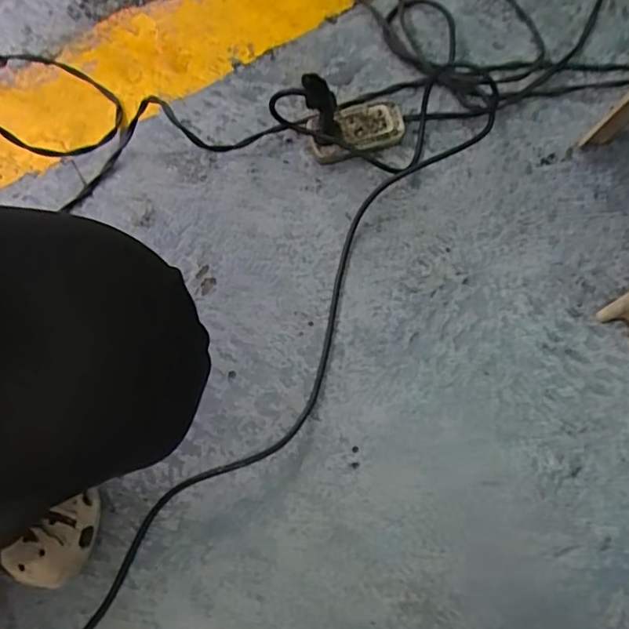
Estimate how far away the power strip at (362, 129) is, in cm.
67.1
